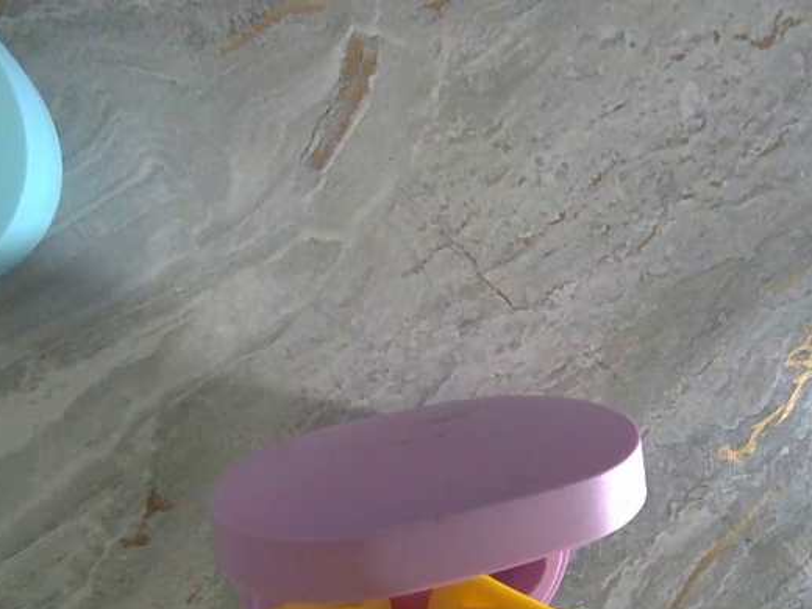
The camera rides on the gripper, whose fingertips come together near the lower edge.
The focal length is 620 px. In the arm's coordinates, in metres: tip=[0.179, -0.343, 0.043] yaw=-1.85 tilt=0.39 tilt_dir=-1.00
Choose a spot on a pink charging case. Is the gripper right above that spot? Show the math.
Pink charging case: pixel (427, 492)
Spot straight below the gripper: (366, 530)
Gap right in the picture ≈ -0.002 m
Gap up in the picture ≈ 0.024 m
Picture right, in the arm's axes = (cos(yaw), sin(yaw)) = (cos(-1.85), sin(-1.85)) = (-0.276, -0.961)
Picture up, in the arm's axes = (-sin(yaw), cos(yaw)) = (0.961, -0.276)
Move = gap right × picture right + gap up × picture up = -0.002 × (-0.276, -0.961) + 0.024 × (0.961, -0.276) = (0.024, -0.005) m
Goal = tip + move = (0.179, -0.343) + (0.024, -0.005) = (0.203, -0.348) m
Length of the move = √(0.024² + (-0.005)²) = 0.025 m
Lined up (within 0.02 m)? 0.025 ≥ 0.02, so no
